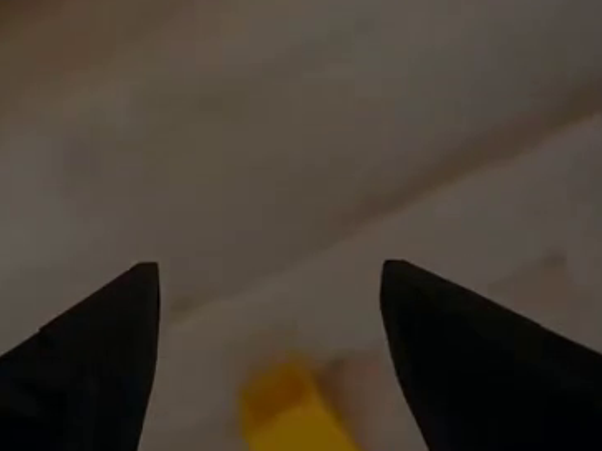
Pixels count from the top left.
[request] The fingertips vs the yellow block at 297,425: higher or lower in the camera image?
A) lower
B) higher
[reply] B)
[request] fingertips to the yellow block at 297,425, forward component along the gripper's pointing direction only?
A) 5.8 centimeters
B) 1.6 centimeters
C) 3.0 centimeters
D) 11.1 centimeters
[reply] A)
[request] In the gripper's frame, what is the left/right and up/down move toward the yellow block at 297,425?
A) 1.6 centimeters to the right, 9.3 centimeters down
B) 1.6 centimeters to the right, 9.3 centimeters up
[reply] A)
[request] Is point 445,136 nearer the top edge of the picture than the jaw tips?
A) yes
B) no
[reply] A)
